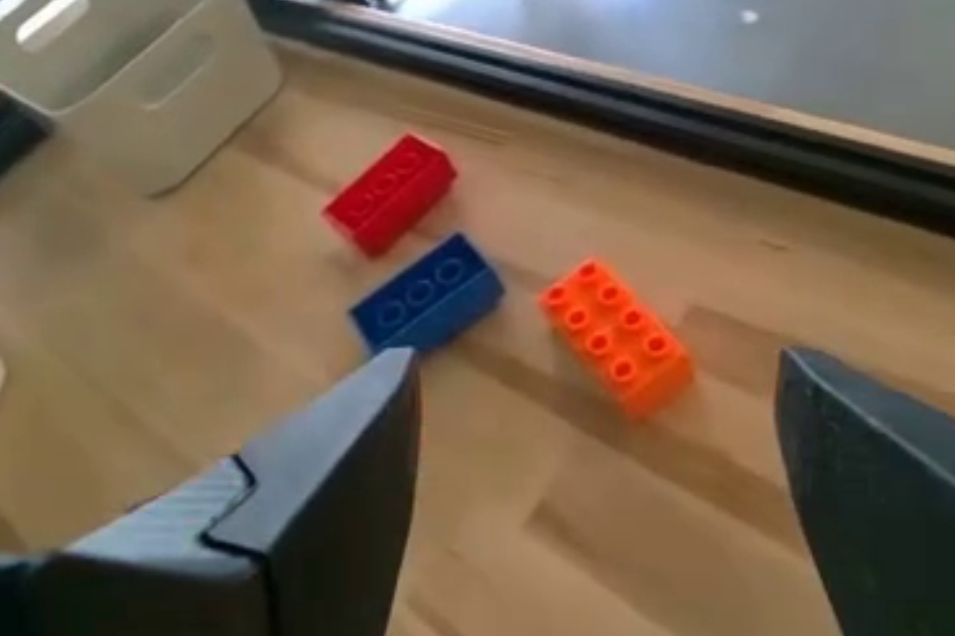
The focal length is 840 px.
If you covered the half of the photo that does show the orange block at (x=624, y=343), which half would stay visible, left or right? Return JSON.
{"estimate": "left"}
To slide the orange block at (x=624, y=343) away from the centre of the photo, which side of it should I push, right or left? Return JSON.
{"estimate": "left"}
